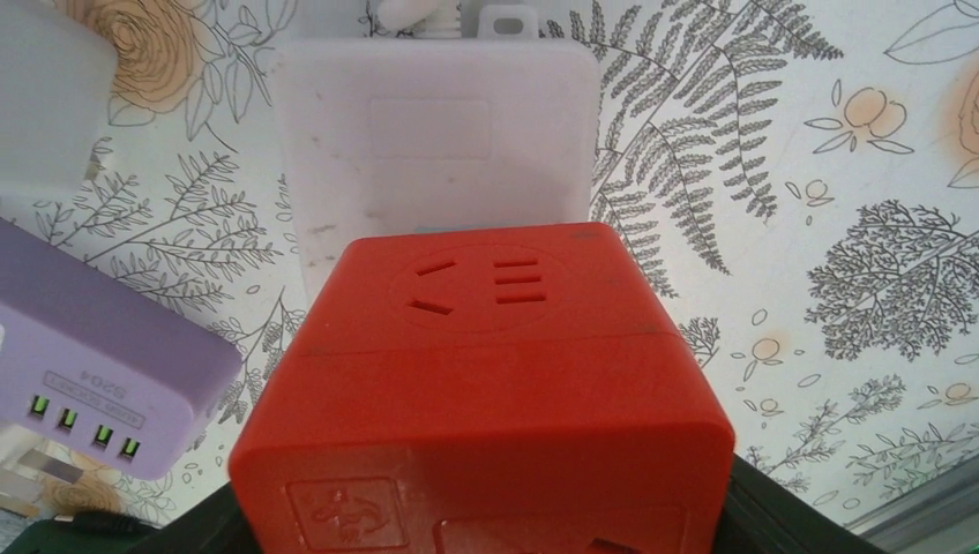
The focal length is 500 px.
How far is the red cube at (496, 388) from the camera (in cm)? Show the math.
Actual span ≈ 5.9 cm
Edges: (266, 388), (710, 388)
Apparent span = 710 − 266 = 444 px
Depth = focal length × actual span / apparent span = 500 × 5.9 / 444 = 6.6 cm
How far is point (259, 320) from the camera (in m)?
0.181
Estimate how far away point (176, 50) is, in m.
0.142
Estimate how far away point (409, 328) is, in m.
0.077
